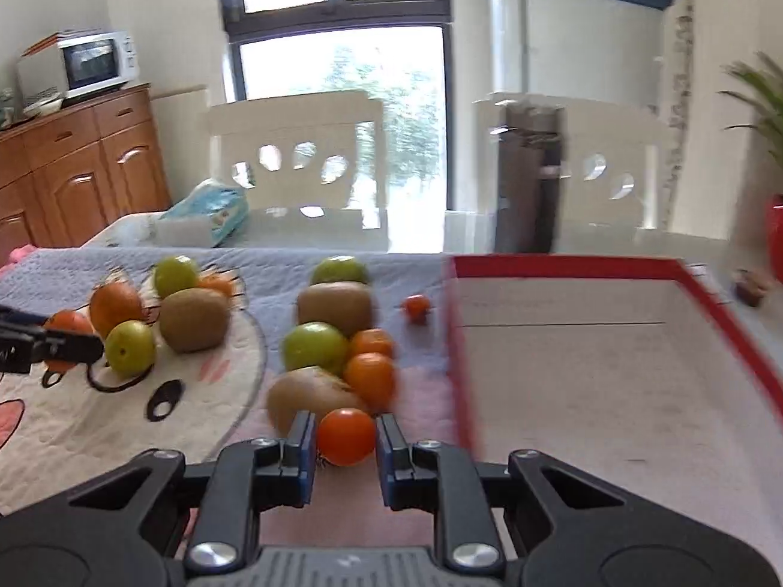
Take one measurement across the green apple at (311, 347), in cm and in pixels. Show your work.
Real size ≈ 4.8 cm
Edges: (282, 344), (348, 351)
Size in pixels = √((348 − 282)² + (351 − 344)²) = 66 px
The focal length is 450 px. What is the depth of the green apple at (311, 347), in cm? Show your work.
Depth = focal length × real size / size in pixels = 450 × 4.8 / 66 = 32.7 cm
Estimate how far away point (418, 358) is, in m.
0.345
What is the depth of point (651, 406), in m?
0.267
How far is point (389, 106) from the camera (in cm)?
187.6
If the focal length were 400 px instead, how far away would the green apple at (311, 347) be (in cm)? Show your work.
Depth = focal length × real size / size in pixels = 400 × 4.8 / 66 = 29.1 cm
